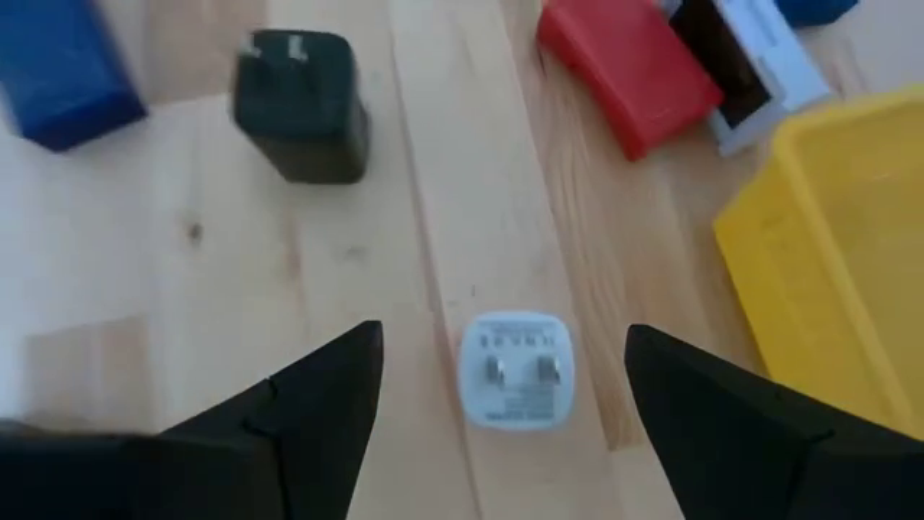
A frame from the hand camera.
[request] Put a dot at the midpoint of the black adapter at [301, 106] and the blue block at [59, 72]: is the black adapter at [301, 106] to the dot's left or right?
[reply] Right.
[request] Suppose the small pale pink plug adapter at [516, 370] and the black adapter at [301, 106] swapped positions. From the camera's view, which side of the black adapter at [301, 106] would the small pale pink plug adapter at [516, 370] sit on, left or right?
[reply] Left.
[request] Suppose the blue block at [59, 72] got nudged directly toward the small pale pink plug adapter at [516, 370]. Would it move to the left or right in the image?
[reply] Right.
